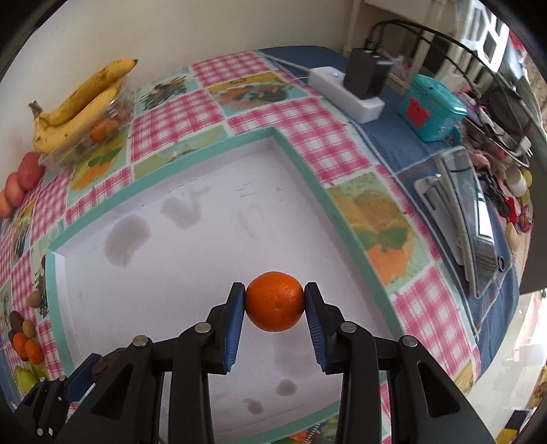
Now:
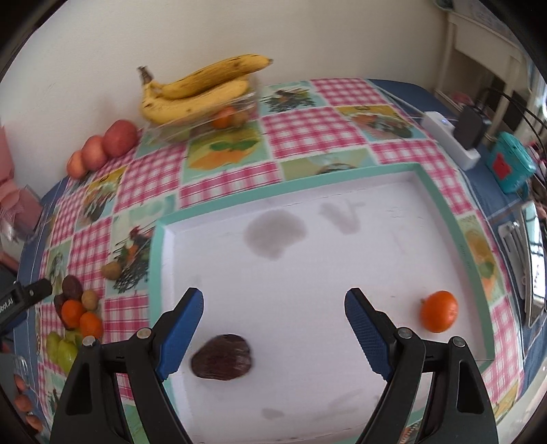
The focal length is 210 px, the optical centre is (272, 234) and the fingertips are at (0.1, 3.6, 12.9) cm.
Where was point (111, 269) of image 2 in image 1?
[32, 298]
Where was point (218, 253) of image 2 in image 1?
[89, 268]
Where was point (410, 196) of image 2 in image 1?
[269, 167]
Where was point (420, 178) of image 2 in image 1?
[278, 143]
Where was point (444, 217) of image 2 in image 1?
[308, 184]
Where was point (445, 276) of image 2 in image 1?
[314, 256]
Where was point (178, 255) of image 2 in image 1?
[68, 275]
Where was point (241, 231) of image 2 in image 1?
[103, 244]
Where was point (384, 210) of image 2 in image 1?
[232, 191]
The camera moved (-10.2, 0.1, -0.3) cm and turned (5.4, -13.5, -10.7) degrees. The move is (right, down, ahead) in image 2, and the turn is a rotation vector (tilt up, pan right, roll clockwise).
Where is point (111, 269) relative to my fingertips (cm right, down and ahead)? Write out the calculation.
Match in image 1: (32, 298)
Lens distortion: too large to triangulate
Estimated depth ≈ 18.8 cm
Right of the camera ≈ -18.7 cm
Down from the camera ≈ 4.0 cm
Offset = (right, down, depth) - fingertips = (-18.7, 4.0, 18.8) - (0.1, 3.6, 12.9) = (-18.8, 0.4, 5.9) cm
Between the fingers? no
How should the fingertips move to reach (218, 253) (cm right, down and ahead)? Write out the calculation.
Match in image 1: (89, 268)
Lens distortion: too large to triangulate
Estimated depth ≈ 19.7 cm
Right of the camera = (x - centre x) × depth / focal length = (218 - 272) × 19.7 / 210 = -5.1 cm
Down from the camera = (y - centre y) × depth / focal length = (253 - 234) × 19.7 / 210 = 1.8 cm
Offset = (right, down, depth) - fingertips = (-5.1, 1.8, 19.7) - (0.1, 3.6, 12.9) = (-5.2, -1.8, 6.8) cm
Between the fingers? no
